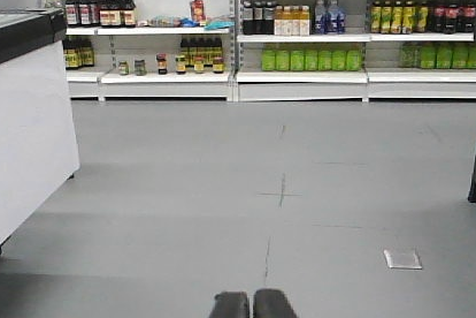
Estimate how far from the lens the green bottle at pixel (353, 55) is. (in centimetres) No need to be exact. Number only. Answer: 399
